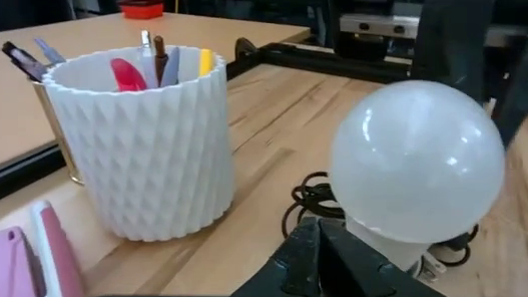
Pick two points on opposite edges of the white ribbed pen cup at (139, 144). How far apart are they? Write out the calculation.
Real size ~ 15.4 cm
Edge pixels: (132, 47), (147, 240)
Apparent size = sqrt((147 - 132)**2 + (240 - 47)**2) = 194 px
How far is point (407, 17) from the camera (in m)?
0.184
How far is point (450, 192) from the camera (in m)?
0.118
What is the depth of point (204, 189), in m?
0.240
